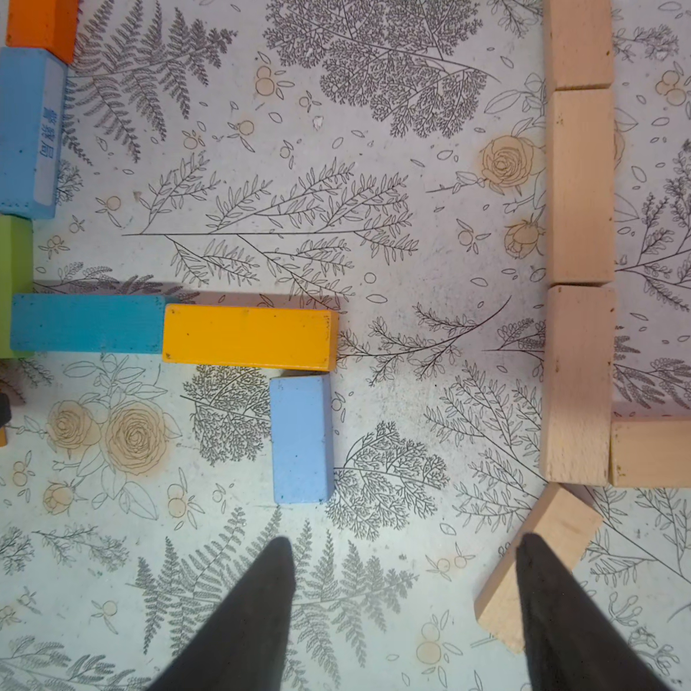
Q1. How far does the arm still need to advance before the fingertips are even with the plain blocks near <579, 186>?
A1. 14.5cm.

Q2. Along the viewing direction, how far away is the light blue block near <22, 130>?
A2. 22.3cm.

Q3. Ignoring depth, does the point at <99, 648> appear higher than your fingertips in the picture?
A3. No.

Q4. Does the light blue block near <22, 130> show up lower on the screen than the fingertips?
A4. No.

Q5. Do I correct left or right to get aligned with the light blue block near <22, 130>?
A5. Left.

